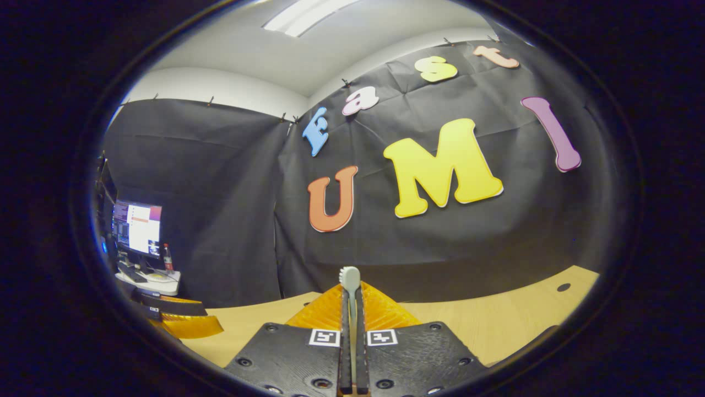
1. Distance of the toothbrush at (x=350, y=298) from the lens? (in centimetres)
The toothbrush at (x=350, y=298) sits about 11.9 cm away.
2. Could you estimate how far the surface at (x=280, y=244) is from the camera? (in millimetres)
The camera is 991 mm from the surface at (x=280, y=244).
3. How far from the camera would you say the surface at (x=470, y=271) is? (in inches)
Close to 14.7 in.
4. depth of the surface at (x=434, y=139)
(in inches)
Estimated at 20.3 in.
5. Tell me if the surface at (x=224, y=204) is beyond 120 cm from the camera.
nope
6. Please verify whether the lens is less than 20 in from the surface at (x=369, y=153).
nope
